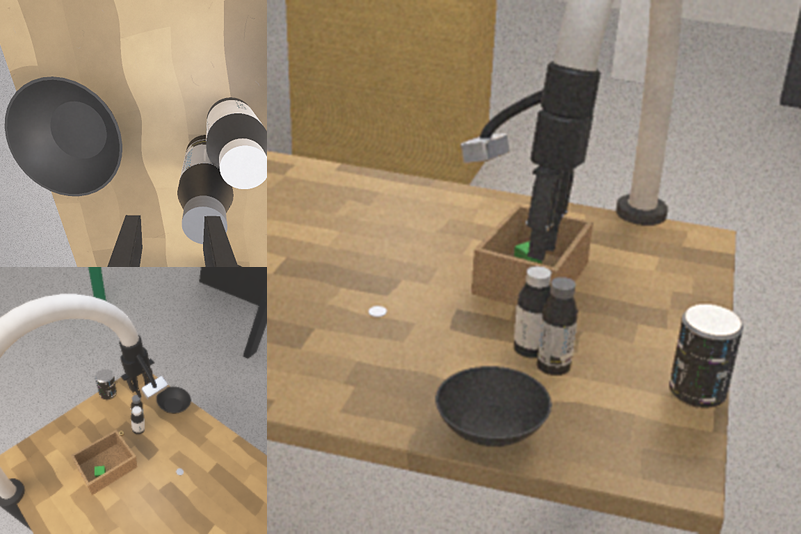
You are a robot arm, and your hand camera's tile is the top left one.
Identify whether the bowl is left or right of the gripper in the image.
Options: right | left
left
Is the bottle near <202, 190> left or right of the robot hand?
Options: left | right
right
Forward distance along the gripper's pointing direction, fingertips to the bottle near <202, 190>?
Options: 3.5 centimeters | 9.6 centimeters | 5.8 centimeters | 2.1 centimeters
5.8 centimeters
What is the projected distance from the fingertips to the bowl along the approach direction?
Options: 45.9 centimeters | 18.0 centimeters | 28.8 centimeters | 73.2 centimeters
18.0 centimeters
